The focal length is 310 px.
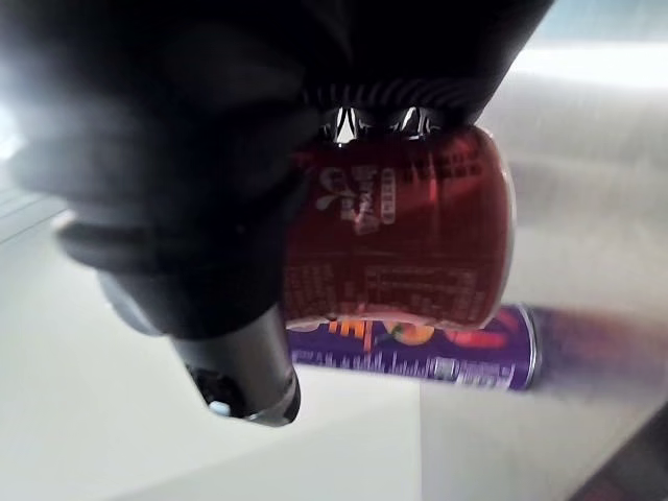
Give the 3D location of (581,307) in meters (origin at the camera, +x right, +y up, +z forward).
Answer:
(0.140, -0.024, 0.170)

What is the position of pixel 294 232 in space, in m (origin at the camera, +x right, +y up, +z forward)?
(-0.008, 0.008, 0.084)

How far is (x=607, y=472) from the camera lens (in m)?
0.14

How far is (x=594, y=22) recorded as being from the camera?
188mm

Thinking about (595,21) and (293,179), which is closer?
(293,179)

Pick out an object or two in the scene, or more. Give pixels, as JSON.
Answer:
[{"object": "chips can", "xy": [418, 350]}]

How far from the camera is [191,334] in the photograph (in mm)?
65

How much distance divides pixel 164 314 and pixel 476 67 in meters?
0.08

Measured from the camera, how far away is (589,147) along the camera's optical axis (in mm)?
176

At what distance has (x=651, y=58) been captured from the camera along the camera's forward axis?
0.15 metres

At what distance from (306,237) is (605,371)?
167 millimetres

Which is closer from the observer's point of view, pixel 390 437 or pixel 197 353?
pixel 197 353

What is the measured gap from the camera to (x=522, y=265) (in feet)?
0.75

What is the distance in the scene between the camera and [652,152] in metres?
0.14

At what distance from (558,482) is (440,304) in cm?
16.8

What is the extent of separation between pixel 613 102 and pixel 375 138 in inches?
6.63

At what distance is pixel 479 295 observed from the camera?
3.48 inches

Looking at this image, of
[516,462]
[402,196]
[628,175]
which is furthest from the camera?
[516,462]
